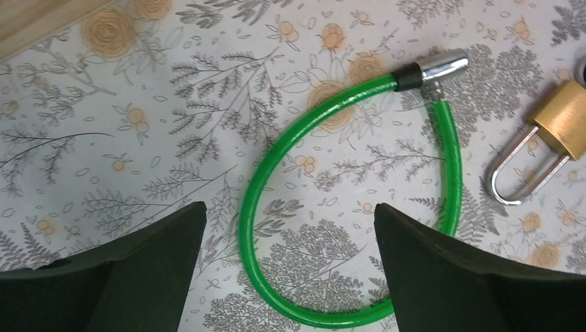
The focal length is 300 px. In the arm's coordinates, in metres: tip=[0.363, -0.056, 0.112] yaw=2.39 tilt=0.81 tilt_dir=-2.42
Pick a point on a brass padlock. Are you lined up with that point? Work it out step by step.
Brass padlock: at (556, 120)
Spot straight below the gripper: (279, 182)
Gap right in the image ~ 0.235 m
Gap up in the image ~ 0.054 m
Image right, in the arm's axes = (cos(yaw), sin(yaw)) = (cos(2.39), sin(2.39)) = (-0.731, 0.683)
Image up, in the arm's axes = (-sin(yaw), cos(yaw)) = (-0.683, -0.731)
Move = gap right * image right + gap up * image up = 0.235 * (-0.731, 0.683) + 0.054 * (-0.683, -0.731) = (-0.209, 0.121) m
Goal = tip + move = (0.363, -0.056) + (-0.209, 0.121) = (0.154, 0.065) m
Length of the move = sqrt((-0.209)**2 + 0.121**2) = 0.241 m
Lined up (within 0.02 m)? 0.241 >= 0.02, so no
